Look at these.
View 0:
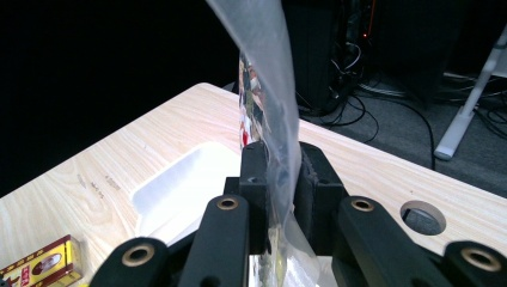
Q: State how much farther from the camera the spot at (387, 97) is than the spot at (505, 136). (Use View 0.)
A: Relative to the spot at (505, 136), the spot at (387, 97) is further back by 14.6 inches.
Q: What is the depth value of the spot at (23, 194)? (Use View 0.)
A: The camera is separated from the spot at (23, 194) by 17.8 inches.
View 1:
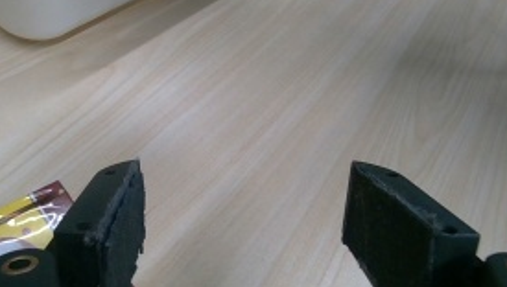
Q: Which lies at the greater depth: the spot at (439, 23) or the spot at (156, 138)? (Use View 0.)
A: Of the spot at (439, 23) and the spot at (156, 138), the one with the larger depth is the spot at (439, 23).
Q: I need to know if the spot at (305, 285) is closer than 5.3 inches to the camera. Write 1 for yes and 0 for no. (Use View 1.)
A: 0
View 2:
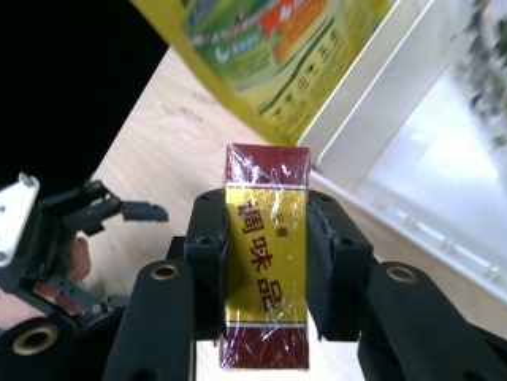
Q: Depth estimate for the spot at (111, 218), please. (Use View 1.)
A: Judging by eye, the spot at (111, 218) is 3.0 inches from the camera.
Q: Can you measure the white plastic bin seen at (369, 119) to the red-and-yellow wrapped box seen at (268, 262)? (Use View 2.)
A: The real-world distance between the white plastic bin seen at (369, 119) and the red-and-yellow wrapped box seen at (268, 262) is approximately 6.9 inches.
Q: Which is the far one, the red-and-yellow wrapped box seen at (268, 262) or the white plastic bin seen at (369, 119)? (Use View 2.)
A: Depth comparison of the red-and-yellow wrapped box seen at (268, 262) and the white plastic bin seen at (369, 119): the farther is the white plastic bin.
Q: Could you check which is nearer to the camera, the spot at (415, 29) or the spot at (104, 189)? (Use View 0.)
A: Looking at the spot at (415, 29) and the spot at (104, 189), the camera sits closer to the spot at (104, 189).
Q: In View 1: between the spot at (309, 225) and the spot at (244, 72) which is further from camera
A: Of the spot at (309, 225) and the spot at (244, 72), the more distant from the viewpoint is the spot at (244, 72).
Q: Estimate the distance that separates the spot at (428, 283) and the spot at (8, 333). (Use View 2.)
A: The distance from the spot at (428, 283) to the spot at (8, 333) is 2.9 inches.
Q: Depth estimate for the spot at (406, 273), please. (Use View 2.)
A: The estimated depth of the spot at (406, 273) from the camera is 2.8 inches.
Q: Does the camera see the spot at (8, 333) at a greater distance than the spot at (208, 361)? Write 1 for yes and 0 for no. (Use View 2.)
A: 0
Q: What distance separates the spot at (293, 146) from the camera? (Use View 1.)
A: Measured from the camera, the spot at (293, 146) is 8.9 inches away.
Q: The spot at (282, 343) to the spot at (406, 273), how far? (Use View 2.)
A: Taking depth into account, the spot at (282, 343) and the spot at (406, 273) are 1.5 inches apart.
